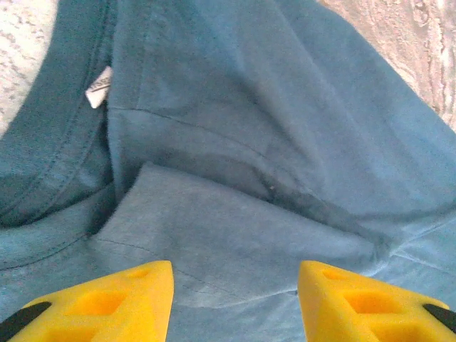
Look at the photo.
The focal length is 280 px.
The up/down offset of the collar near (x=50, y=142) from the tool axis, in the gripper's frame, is 33 mm up.
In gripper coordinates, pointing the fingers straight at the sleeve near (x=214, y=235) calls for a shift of 11 mm left and 21 mm down.
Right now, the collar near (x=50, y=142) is 93 mm from the gripper tips.
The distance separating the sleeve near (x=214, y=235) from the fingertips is 53 mm.
